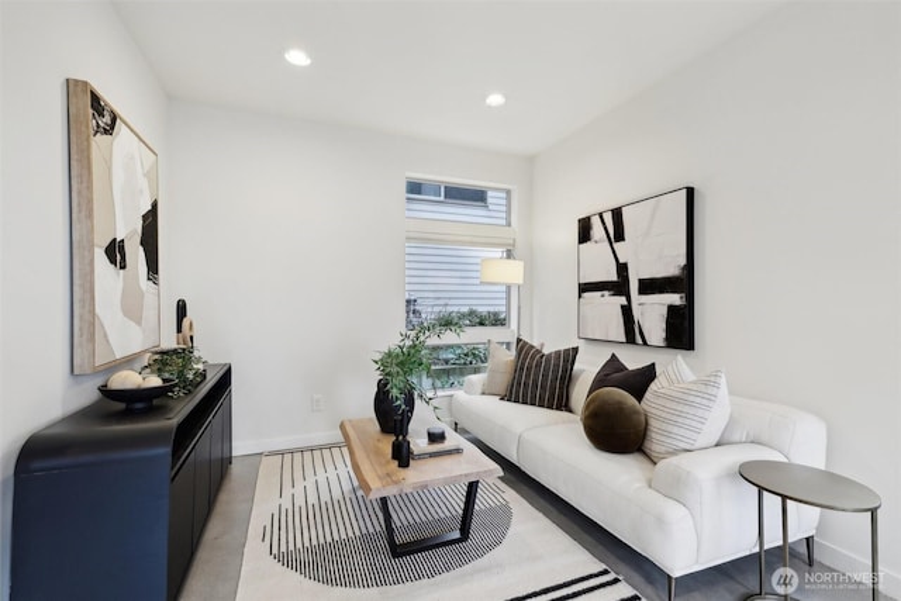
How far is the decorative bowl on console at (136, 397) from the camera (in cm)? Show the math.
Opposite edges: (98, 390), (175, 384)
Actual size ~ 32.7 cm
Size in the image = sqrt((175 - 98)**2 + (390 - 384)**2) = 77 px
Focal length ~ 430 px
Distance from the camera = focal length * actual size / size in the image = 430 * 32.7 / 77 = 182.6 cm
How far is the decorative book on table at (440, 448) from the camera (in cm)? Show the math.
Opposite edges: (410, 451), (463, 447)
Actual size ~ 28.4 cm
Size in the image = sqrt((463 - 410)**2 + (451 - 447)**2) = 53 px
Distance from the camera = focal length * actual size / size in the image = 430 * 28.4 / 53 = 230.4 cm
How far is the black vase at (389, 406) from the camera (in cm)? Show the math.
Opposite edges: (383, 379), (383, 433)
Actual size ~ 32.6 cm
Size in the image = 433 - 379 = 54 px
Distance from the camera = focal length * actual size / size in the image = 430 * 32.6 / 54 = 259.6 cm
